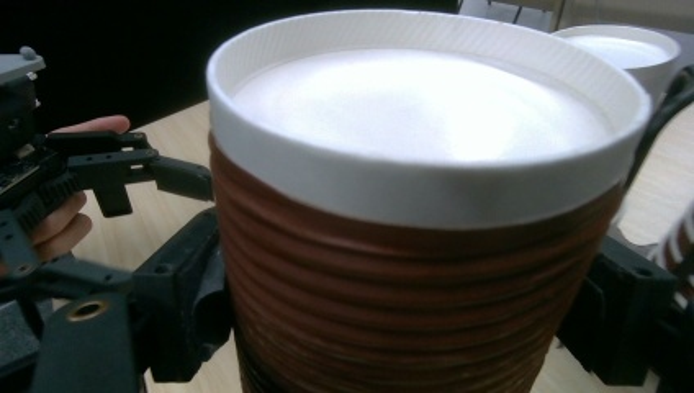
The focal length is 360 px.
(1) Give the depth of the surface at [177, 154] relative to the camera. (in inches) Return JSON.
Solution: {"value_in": 16.3}
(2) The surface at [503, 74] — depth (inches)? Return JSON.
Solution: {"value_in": 3.4}
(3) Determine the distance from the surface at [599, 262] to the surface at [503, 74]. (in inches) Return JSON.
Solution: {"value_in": 1.9}
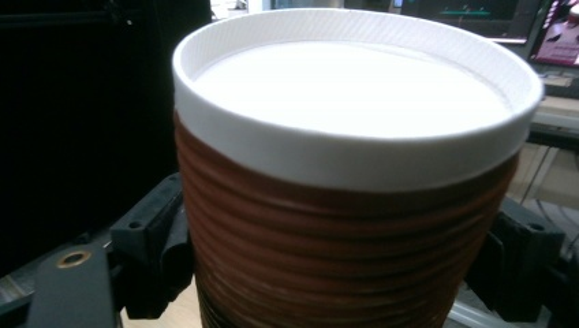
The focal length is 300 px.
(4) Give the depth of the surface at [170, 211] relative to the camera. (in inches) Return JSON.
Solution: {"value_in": 3.0}
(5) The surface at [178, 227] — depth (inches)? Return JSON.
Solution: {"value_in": 2.9}
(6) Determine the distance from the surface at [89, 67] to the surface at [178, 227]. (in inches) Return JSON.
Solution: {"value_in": 26.9}
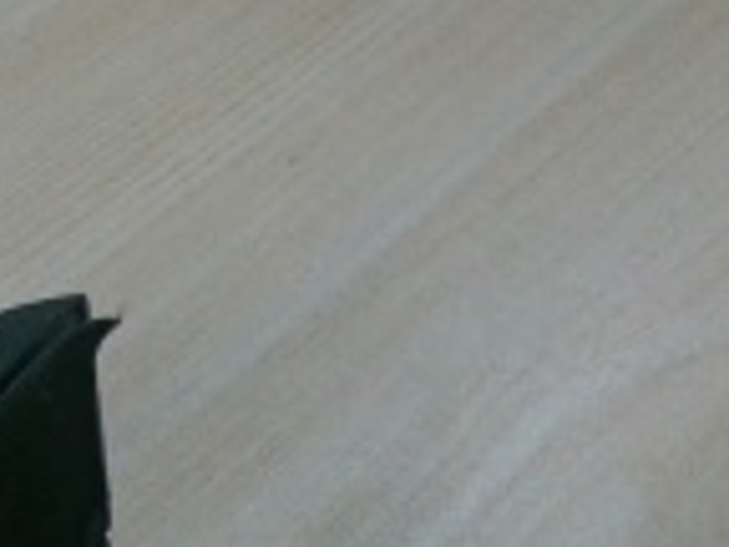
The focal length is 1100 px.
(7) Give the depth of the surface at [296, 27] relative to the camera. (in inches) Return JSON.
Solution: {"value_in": 6.8}
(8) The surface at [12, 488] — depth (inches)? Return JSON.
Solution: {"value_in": 2.9}
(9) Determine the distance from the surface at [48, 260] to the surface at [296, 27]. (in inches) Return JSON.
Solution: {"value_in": 2.2}
